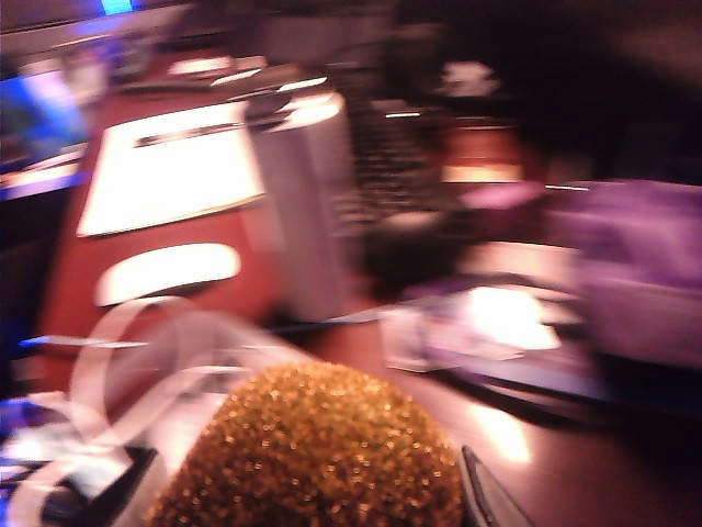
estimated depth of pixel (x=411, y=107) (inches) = 25.9
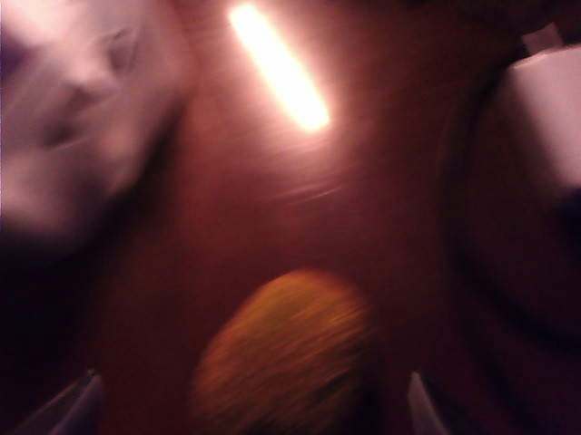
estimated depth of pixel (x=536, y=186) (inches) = 7.9
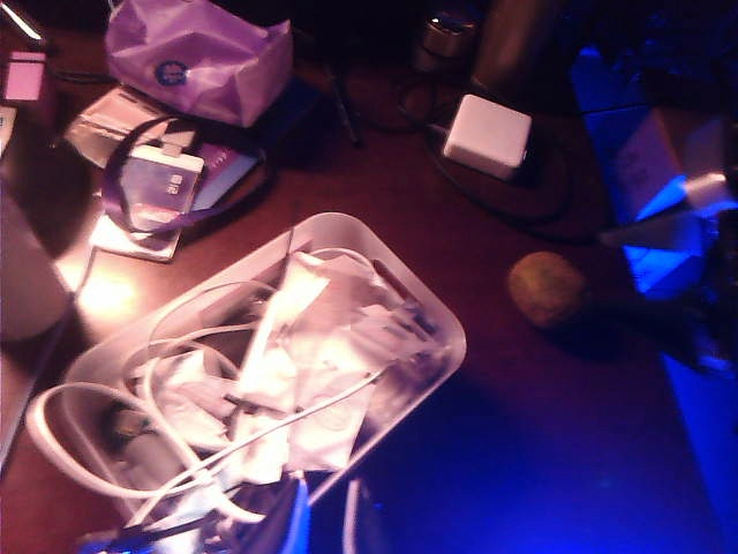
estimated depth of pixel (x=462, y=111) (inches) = 21.6
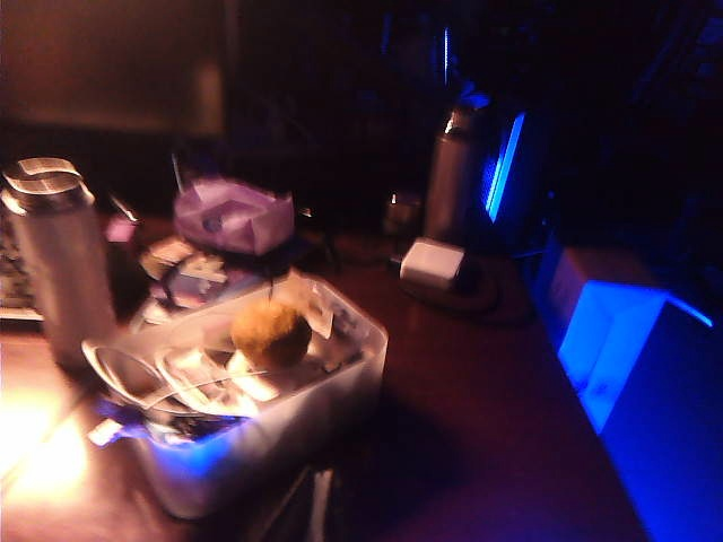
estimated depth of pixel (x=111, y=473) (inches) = 17.1
